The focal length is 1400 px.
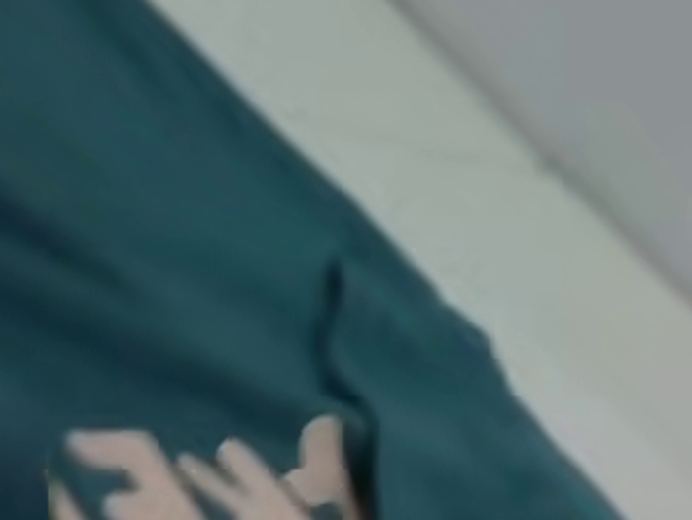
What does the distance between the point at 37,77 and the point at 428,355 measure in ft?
0.567

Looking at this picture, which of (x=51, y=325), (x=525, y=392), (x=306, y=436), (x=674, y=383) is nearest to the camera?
(x=51, y=325)

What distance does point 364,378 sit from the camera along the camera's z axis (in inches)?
18.66

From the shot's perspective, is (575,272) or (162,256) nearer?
(162,256)

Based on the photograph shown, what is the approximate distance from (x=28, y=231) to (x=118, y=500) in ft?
0.300

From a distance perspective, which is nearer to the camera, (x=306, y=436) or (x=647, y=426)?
(x=306, y=436)

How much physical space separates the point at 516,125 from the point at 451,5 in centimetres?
10.4

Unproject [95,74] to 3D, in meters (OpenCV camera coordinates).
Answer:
(-0.097, -0.072, 0.537)

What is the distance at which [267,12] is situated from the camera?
0.773 m

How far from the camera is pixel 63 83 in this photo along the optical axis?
51.0 cm

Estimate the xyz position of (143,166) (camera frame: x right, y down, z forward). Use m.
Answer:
(-0.073, -0.033, 0.498)

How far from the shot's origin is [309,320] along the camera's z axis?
0.486 meters

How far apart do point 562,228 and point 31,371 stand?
1.720 ft

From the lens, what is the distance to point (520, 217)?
79.1 cm

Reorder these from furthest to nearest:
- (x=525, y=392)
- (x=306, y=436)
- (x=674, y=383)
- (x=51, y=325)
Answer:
1. (x=674, y=383)
2. (x=525, y=392)
3. (x=306, y=436)
4. (x=51, y=325)

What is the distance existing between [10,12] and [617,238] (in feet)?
1.588

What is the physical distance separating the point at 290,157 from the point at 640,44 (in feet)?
1.324

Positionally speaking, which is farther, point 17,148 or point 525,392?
point 525,392

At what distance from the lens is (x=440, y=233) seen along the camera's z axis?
67.5 cm

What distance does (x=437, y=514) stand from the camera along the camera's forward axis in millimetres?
428

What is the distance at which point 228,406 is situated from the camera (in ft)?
1.311

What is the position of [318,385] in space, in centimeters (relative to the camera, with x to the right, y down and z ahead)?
(-0.9, 4.0, 44.7)

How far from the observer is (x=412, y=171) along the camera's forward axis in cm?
72.3
